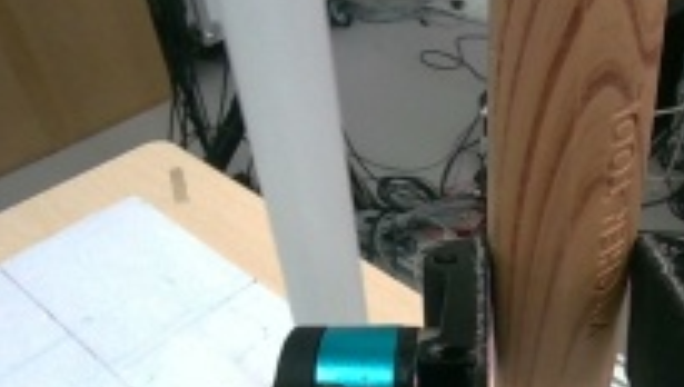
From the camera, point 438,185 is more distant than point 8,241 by 1.089 m.
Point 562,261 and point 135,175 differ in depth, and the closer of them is point 562,261.
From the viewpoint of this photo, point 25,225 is 0.753 m away.
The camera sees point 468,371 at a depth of 0.072 m.
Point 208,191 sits 0.767 m from the camera.
